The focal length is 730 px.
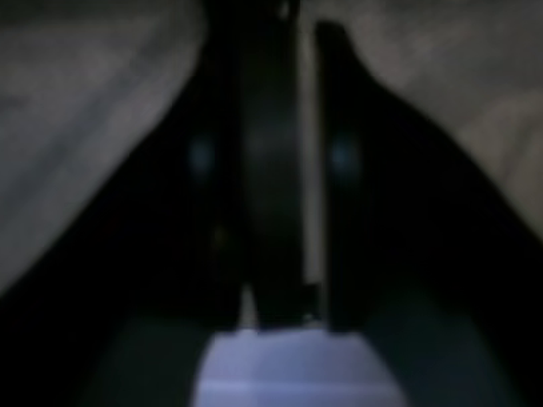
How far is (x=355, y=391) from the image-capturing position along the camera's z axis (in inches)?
45.32

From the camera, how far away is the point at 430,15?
684 millimetres

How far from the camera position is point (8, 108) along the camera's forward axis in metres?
0.875

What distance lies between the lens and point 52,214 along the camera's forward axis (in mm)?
1033

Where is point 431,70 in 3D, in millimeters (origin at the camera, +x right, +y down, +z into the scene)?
(165, -138, 738)

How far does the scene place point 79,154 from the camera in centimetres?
92.5

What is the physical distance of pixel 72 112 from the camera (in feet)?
2.850

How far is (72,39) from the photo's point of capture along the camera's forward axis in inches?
30.59

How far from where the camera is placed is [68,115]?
87.4 centimetres

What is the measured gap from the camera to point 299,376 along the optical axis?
3.822 feet
